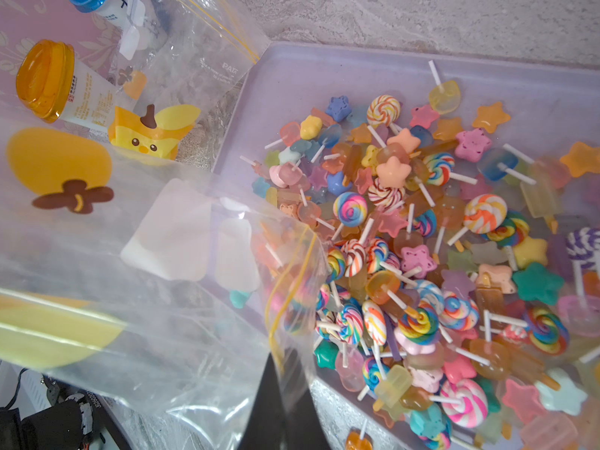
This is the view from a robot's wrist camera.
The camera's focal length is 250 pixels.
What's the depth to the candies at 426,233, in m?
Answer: 0.198 m.
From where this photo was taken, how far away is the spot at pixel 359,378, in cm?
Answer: Estimated at 21.4 cm.
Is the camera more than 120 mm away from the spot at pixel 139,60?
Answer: yep
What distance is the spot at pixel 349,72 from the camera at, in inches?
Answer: I'd estimate 9.8 in.
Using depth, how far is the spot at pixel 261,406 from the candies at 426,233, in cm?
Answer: Looks like 17.2 cm.
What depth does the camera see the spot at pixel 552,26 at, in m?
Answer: 0.200 m.
